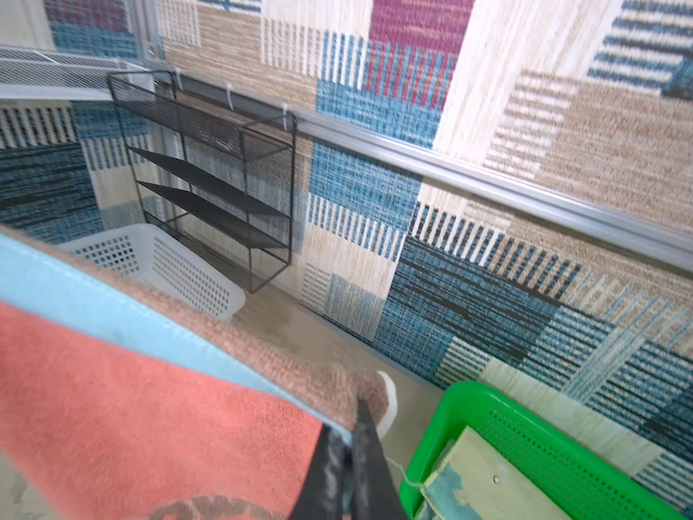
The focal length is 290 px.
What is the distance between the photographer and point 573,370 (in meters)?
0.464

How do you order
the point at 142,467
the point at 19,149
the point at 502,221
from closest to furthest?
1. the point at 142,467
2. the point at 502,221
3. the point at 19,149

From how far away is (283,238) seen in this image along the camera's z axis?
66.1 cm

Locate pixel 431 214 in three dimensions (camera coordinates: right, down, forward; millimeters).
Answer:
(140, -71, 483)

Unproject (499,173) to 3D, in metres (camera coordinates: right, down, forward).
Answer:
(0.207, -0.111, 0.397)

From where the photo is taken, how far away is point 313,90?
0.490 m

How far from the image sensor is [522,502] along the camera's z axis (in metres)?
0.394

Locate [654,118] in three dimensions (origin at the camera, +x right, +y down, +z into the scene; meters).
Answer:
(0.329, -0.142, 0.310)

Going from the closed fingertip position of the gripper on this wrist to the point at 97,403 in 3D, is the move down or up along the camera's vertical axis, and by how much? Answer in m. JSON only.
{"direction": "down", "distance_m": 0.027}

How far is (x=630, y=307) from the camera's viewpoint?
0.395 metres

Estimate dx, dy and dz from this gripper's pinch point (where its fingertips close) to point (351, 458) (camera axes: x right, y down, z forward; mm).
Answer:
(2, -1, -18)

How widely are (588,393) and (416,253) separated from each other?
1.110ft

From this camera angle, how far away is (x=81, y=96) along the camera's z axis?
19.73 inches

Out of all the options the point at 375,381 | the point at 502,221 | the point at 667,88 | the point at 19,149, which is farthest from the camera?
the point at 19,149

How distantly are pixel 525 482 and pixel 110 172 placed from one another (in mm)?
958

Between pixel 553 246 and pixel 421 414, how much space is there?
0.338 m

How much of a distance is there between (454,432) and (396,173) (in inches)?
16.27

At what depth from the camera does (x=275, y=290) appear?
72.2 centimetres

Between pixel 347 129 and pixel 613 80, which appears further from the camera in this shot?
pixel 347 129

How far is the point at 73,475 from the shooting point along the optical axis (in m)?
0.162

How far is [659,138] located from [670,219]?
3.51 inches

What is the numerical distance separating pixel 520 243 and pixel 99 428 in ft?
1.613

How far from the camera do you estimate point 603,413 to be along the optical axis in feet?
1.527

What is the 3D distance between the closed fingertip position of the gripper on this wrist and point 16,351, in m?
0.192

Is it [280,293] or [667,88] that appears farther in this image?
[280,293]

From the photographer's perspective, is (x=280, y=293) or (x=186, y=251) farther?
(x=280, y=293)

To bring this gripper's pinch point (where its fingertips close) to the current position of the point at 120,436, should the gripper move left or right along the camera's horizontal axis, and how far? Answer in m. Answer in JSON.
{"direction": "left", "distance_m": 0.127}
